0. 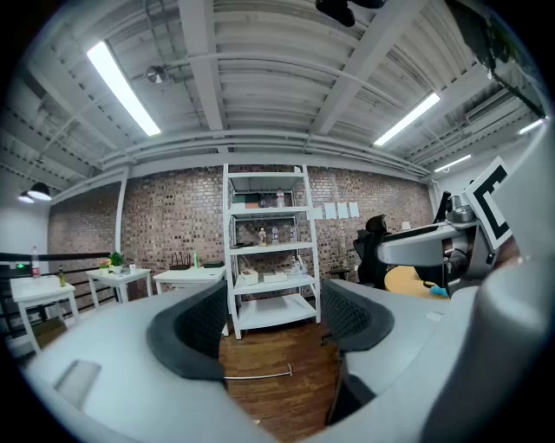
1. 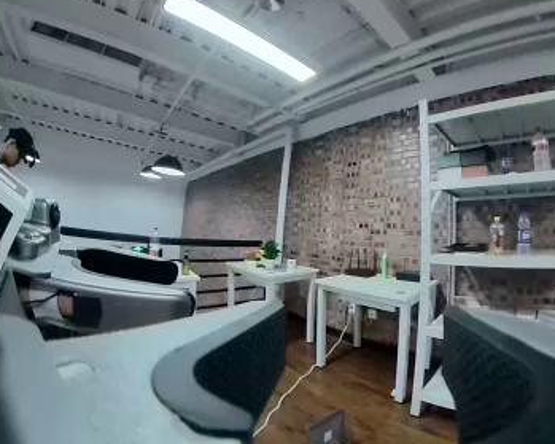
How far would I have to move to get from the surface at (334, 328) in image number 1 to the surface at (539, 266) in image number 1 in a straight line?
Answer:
1.99 m
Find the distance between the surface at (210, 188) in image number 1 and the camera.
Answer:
5.19 m
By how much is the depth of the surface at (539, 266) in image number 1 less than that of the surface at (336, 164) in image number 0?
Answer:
1.69 m
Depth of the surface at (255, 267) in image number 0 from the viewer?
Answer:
1.78 m
